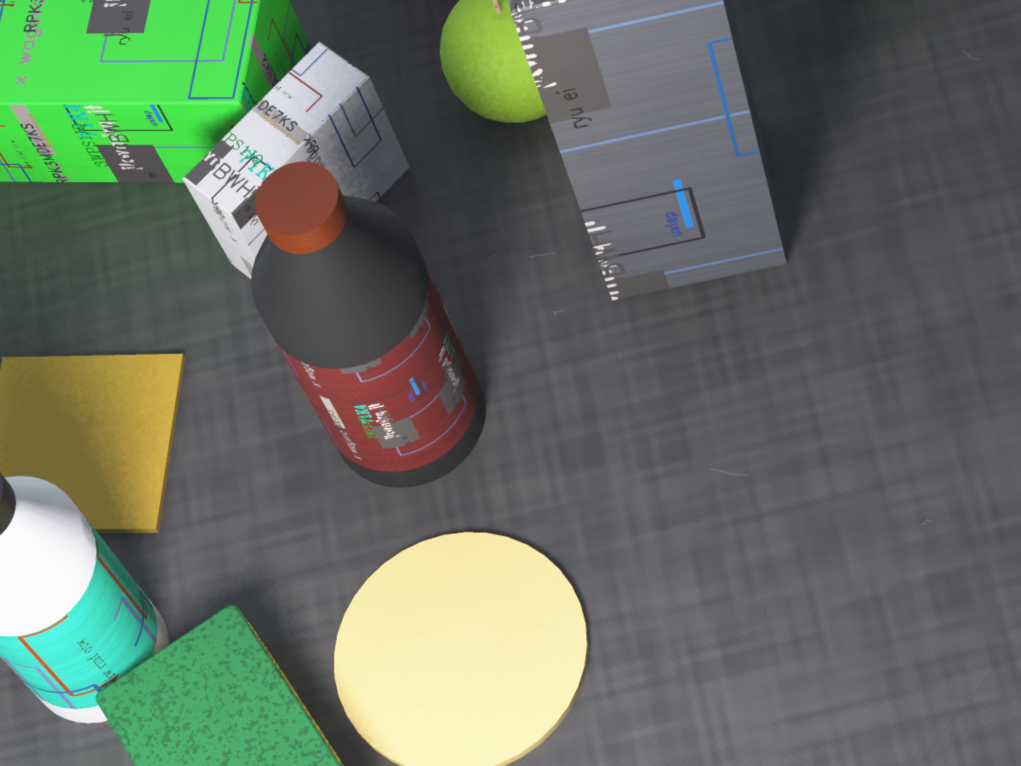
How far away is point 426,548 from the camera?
1140 mm

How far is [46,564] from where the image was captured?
1044 mm

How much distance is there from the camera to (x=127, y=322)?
122.1 centimetres

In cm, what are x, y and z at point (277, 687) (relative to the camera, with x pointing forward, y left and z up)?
(108.8, 8.6, -11.3)

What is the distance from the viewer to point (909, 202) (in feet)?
3.844

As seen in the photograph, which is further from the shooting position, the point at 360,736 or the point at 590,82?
the point at 360,736

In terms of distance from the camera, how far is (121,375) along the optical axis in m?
1.205

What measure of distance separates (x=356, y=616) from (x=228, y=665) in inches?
2.38

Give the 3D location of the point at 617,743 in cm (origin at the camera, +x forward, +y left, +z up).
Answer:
(109.1, -4.0, -13.4)

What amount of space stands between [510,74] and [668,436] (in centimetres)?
16.2

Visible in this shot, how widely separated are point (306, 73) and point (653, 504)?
0.728 ft

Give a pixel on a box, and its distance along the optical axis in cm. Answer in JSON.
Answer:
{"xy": [293, 128], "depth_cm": 116.2}

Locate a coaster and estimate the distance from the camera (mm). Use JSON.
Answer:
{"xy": [461, 652], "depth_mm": 1116}

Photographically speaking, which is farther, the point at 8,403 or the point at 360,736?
the point at 8,403

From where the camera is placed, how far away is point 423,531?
1.148 metres

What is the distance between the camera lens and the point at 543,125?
48.19 inches

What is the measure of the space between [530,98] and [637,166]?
0.110m

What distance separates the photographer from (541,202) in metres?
1.207

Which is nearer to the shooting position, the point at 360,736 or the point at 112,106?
the point at 360,736
